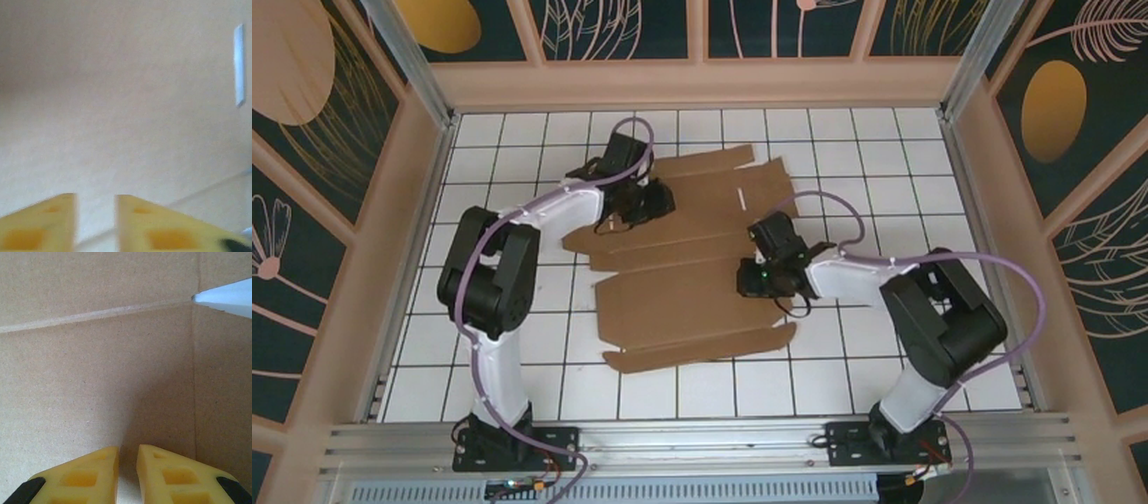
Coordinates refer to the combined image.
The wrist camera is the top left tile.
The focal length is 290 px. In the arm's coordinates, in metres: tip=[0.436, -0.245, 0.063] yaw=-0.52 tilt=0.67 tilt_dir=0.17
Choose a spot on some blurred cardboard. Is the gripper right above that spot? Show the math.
Blurred cardboard: at (78, 71)
Going straight down, the gripper lands at: (36, 168)
Offset right in the image ≈ 0.022 m
Offset up in the image ≈ 0.047 m
Image right, in the arm's axes = (cos(yaw), sin(yaw)) = (cos(-0.52), sin(-0.52)) = (0.868, -0.497)
Image up, in the arm's axes = (-sin(yaw), cos(yaw)) = (0.497, 0.868)
Move = offset right × image right + offset up × image up = 0.022 × (0.868, -0.497) + 0.047 × (0.497, 0.868) = (0.042, 0.030) m
Goal = tip + move = (0.436, -0.245) + (0.042, 0.030) = (0.478, -0.215) m
Distance to move = √(0.042² + 0.030²) = 0.052 m
Lined up (within 0.02 m)? 0.052 ≥ 0.02, so no
